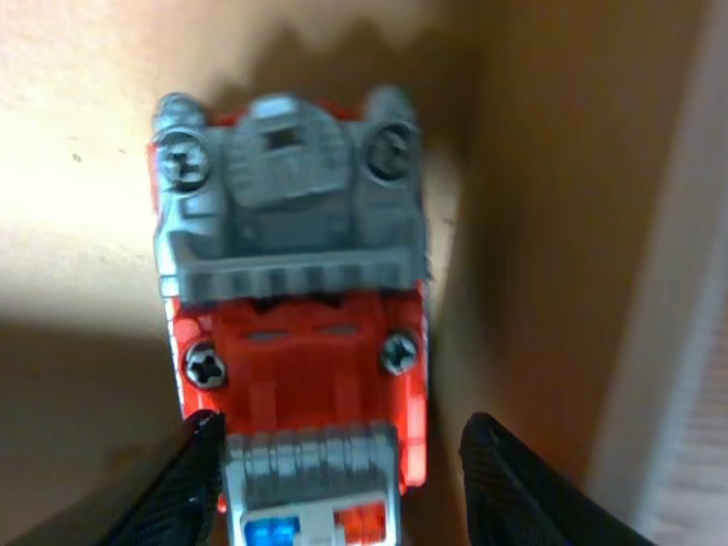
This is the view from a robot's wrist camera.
the spot at pixel column 188, row 235 distance from viewpoint (cm)	9.6
range to the spot at pixel column 264, row 214 (cm)	9.8
distance between the spot at pixel column 172, row 173 and the spot at pixel column 264, row 214 (cm)	2.0
the spot at pixel column 12, row 125 minus the spot at pixel column 172, row 173 depth (cm)	4.6
distance from camera to the spot at pixel column 270, row 188 (cm)	9.6
closest to lens, the spot at pixel column 18, row 56 or the spot at pixel column 232, row 340	spot at pixel column 232, row 340
3D dist the spot at pixel column 18, row 56 to the spot at pixel column 270, row 188 (cm)	10.3
